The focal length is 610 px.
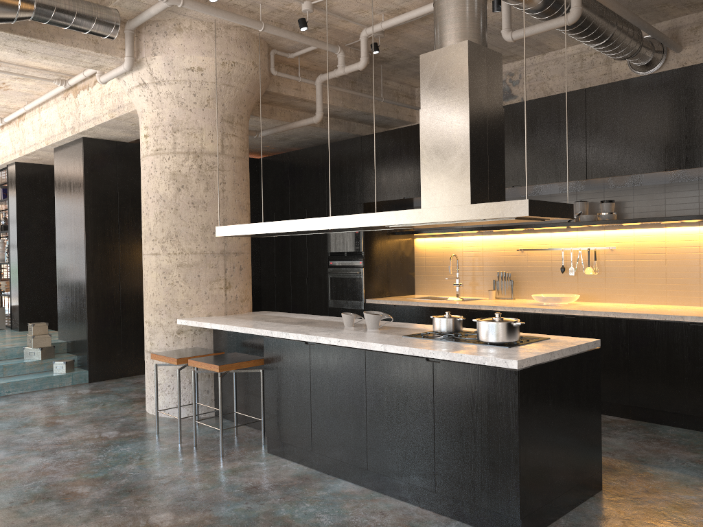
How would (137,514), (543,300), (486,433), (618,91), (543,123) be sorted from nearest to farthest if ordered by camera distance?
(486,433), (137,514), (618,91), (543,123), (543,300)

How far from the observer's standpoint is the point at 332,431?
4.13 metres

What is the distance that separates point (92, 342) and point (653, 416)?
6.24m

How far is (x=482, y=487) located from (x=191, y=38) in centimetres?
447

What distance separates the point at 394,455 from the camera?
373 cm

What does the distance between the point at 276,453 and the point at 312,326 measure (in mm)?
993

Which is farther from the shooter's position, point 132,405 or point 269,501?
point 132,405

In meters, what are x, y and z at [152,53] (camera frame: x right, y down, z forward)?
(-1.80, -1.89, 5.50)

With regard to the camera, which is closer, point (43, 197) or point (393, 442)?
point (393, 442)

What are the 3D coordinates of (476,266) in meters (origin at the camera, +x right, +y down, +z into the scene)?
(1.59, 0.04, 7.72)

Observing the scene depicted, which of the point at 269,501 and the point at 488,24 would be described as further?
the point at 488,24

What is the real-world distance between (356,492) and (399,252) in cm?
467

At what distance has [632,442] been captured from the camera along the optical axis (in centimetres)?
476

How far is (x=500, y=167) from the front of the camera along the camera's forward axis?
3.88 m

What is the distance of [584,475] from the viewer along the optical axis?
12.0ft

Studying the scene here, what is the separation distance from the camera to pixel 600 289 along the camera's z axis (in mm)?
6601

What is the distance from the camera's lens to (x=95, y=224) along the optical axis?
7.53m

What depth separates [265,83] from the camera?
6202mm

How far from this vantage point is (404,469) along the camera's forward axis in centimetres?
368

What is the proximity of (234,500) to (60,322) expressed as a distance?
539 cm

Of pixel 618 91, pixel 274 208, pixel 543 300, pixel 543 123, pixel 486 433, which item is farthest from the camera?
pixel 274 208

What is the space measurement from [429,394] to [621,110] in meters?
3.44

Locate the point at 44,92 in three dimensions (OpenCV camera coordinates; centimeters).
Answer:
(-390, -218, 774)
